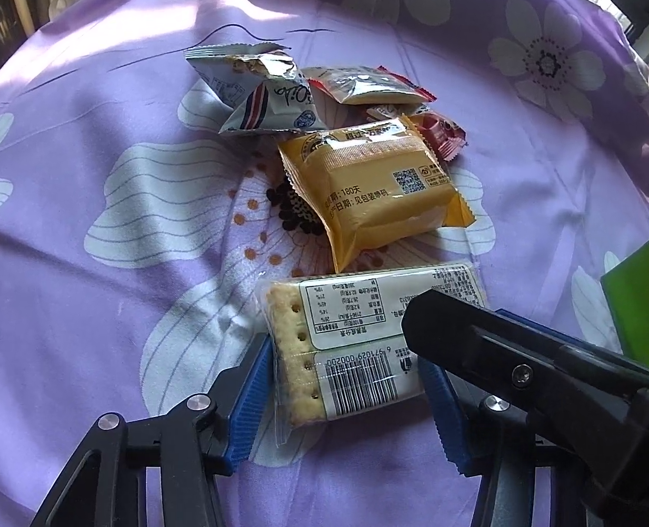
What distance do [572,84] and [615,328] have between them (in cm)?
45.2

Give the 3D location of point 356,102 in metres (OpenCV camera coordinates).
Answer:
(0.019, -0.103, 0.191)

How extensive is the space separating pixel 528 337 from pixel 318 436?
8.7cm

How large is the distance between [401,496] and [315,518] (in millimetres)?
36

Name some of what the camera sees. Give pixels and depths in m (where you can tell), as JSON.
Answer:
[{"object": "clear-wrapped cracker pack", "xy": [352, 345]}, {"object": "yellow snack pack", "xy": [378, 192], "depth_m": 0.148}, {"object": "silver pack", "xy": [368, 87], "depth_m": 0.196}, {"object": "blue-white pack", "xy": [268, 97], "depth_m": 0.148}]

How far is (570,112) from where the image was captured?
36.8 centimetres

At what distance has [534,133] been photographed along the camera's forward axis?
0.937ft

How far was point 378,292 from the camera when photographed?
0.13 meters

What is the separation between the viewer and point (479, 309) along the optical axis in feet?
0.24

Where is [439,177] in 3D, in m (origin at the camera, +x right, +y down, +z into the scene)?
(0.060, -0.045, 0.158)

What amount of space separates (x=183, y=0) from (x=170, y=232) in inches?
12.24

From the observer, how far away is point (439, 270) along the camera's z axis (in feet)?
0.46

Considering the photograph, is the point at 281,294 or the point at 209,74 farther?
the point at 209,74

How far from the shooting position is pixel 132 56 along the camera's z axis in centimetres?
18.8

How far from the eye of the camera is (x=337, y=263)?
143 mm

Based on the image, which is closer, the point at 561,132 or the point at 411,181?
the point at 411,181

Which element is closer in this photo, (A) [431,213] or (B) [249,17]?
(A) [431,213]

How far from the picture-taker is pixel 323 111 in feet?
0.61
